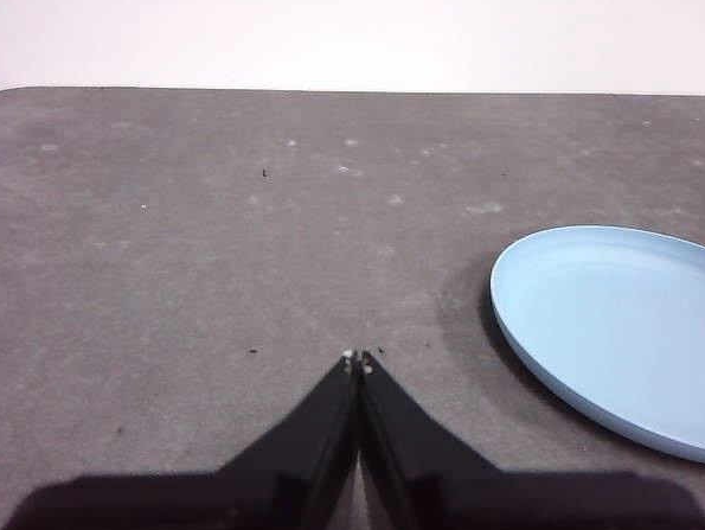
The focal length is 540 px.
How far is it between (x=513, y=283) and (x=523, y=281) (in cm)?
1.0

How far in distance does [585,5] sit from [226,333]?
2.254 feet

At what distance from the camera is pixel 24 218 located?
411 mm

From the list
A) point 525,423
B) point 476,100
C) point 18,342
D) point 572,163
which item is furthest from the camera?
point 476,100

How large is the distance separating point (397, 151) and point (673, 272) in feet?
0.954

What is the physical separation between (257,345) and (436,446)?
0.230 m

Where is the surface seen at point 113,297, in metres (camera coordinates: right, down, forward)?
(-0.148, 0.020, 0.335)

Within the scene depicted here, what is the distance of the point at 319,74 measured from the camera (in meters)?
0.732

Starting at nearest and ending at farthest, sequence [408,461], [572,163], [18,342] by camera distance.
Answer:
1. [408,461]
2. [18,342]
3. [572,163]

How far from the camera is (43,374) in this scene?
11.00 inches

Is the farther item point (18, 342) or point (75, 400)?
point (18, 342)

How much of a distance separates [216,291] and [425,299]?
5.34 inches

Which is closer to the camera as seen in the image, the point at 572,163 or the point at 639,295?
the point at 639,295

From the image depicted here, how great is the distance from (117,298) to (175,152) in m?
0.241

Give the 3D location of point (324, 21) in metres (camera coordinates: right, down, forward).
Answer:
(-0.037, -0.314, 0.695)

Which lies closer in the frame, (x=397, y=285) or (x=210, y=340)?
(x=210, y=340)

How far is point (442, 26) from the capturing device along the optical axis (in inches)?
28.26

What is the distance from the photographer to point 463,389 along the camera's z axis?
28.6cm

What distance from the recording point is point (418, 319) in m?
0.334

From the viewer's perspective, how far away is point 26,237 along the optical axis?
38.8 centimetres

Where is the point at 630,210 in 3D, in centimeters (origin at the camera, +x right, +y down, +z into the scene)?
(24.7, -4.8, 47.8)

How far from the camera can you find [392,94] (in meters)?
0.741

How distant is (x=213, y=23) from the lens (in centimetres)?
68.0
